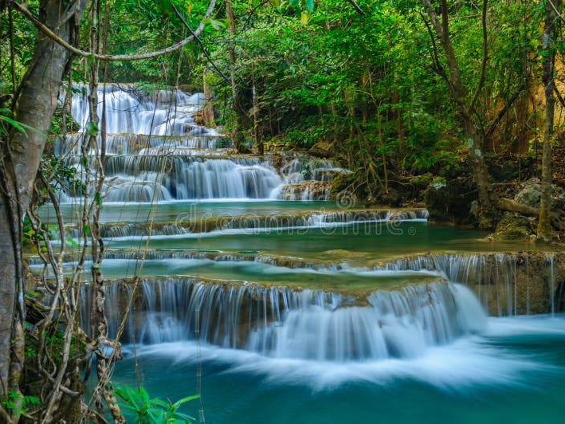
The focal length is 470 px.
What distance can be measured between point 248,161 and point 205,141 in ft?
17.1

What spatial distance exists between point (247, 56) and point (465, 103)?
7064 mm

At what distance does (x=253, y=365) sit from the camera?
4.97 metres

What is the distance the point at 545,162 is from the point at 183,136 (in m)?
14.3

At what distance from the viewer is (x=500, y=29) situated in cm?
1118

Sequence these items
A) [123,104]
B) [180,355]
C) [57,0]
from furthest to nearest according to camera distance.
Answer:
[123,104] > [180,355] > [57,0]

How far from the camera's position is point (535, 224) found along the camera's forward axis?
8376 mm

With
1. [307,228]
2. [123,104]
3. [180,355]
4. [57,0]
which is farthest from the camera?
[123,104]

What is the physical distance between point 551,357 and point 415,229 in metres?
4.88

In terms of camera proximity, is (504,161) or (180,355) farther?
(504,161)

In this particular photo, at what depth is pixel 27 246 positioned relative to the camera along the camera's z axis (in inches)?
271

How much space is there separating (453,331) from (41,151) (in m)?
5.17

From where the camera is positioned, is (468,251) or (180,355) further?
(468,251)

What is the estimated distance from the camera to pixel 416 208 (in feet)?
39.0

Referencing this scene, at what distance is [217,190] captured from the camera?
48.7ft

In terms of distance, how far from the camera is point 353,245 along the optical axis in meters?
8.13

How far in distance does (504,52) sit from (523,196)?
306cm

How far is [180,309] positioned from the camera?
5.67 meters

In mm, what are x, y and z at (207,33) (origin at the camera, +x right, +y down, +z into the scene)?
(-961, -2288, 6107)

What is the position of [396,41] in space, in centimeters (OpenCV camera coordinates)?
(265, -398, 1095)

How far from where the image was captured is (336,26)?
1323 cm

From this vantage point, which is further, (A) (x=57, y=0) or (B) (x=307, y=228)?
(B) (x=307, y=228)

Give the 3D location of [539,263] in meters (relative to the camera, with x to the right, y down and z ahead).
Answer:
(3.56, 0.71, 6.47)
